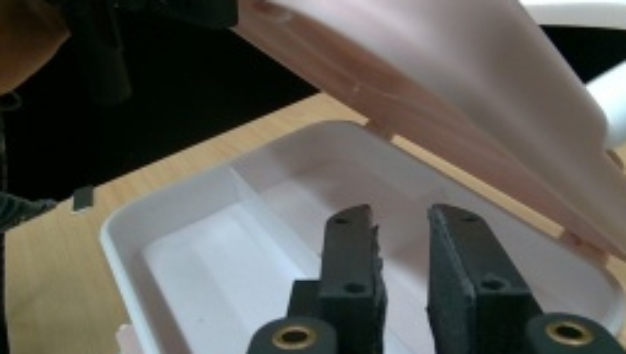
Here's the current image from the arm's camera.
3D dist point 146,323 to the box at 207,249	8.2cm
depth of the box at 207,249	29.1cm
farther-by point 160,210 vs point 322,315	22.8cm
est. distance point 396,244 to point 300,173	9.1cm
